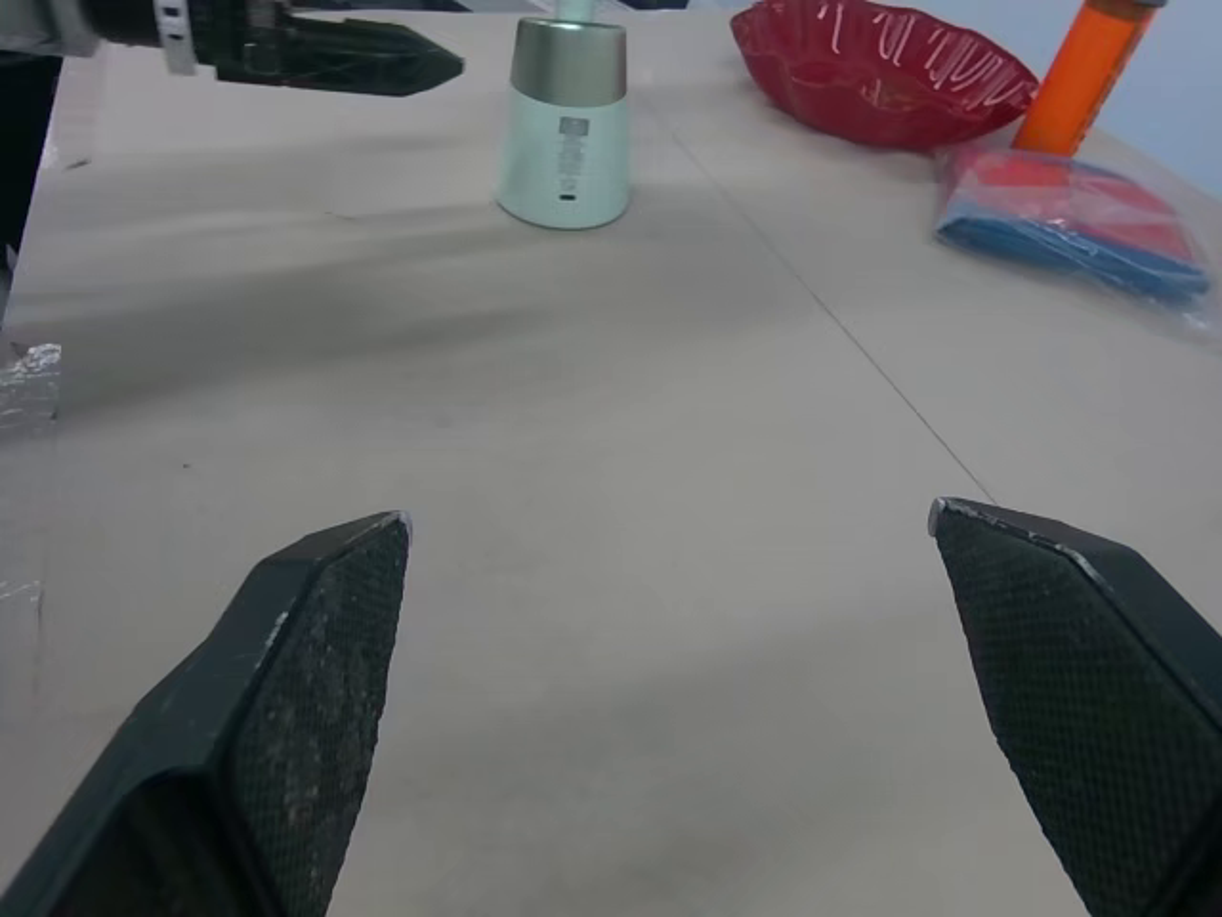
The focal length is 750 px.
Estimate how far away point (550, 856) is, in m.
0.20
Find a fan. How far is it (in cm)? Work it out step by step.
Position in the image: (562, 113)
Opposite edges: (510, 115), (627, 115)
Size in pixels = 627 - 510 = 117 px
Actual size ≈ 6.4 cm
Distance from the camera = focal length * actual size / size in pixels = 750 * 6.4 / 117 = 41.0 cm
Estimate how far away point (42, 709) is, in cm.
21.9
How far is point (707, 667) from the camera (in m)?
0.25
